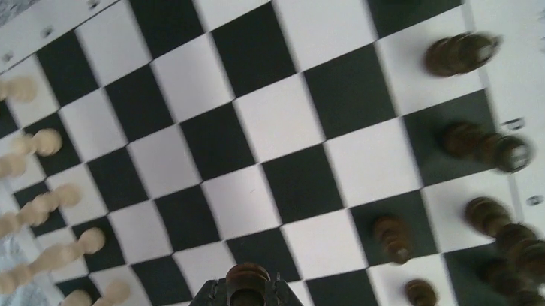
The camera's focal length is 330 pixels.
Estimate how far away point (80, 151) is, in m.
0.211
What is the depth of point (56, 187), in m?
0.225
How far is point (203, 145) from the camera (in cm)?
18.6
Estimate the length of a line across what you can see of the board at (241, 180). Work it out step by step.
Real size ~ 30.9 cm
Endpoints: (6, 180), (513, 180)
Size in pixels = 513 - 6 = 507 px
